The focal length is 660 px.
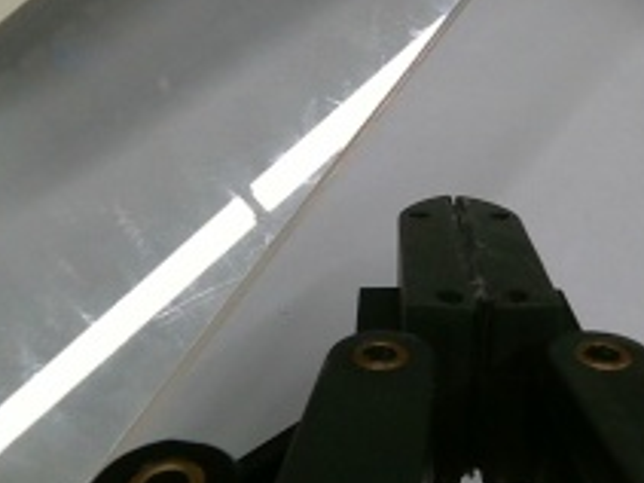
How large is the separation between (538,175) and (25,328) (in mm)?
124

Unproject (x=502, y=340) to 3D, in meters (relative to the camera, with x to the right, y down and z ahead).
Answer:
(0.022, 0.012, 0.078)

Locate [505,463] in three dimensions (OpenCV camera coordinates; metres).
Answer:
(0.023, 0.028, 0.079)

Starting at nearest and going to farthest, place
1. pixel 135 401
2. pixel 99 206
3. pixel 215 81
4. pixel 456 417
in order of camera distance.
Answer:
1. pixel 456 417
2. pixel 135 401
3. pixel 99 206
4. pixel 215 81

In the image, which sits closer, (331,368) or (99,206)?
(331,368)

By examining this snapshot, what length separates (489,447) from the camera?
0.080 meters

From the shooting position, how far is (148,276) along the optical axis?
5.59 inches

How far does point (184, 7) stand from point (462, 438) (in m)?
0.151

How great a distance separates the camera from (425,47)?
0.195 metres

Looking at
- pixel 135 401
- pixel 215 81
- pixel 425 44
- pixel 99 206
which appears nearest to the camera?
pixel 135 401

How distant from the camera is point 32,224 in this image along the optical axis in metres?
0.146

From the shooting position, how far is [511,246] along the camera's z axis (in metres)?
0.094

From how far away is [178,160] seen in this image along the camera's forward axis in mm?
160

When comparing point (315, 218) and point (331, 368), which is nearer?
point (331, 368)

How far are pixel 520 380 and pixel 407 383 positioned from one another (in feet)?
0.061

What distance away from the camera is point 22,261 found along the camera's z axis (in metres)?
0.141

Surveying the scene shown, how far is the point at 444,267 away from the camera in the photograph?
0.290ft

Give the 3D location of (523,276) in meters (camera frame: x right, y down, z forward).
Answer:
(0.027, 0.005, 0.085)

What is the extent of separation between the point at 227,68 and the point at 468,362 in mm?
124

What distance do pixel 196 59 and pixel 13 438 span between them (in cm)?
10.2

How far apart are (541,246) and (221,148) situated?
81 millimetres

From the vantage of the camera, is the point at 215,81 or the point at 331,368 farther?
the point at 215,81

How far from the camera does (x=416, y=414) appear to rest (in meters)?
0.063
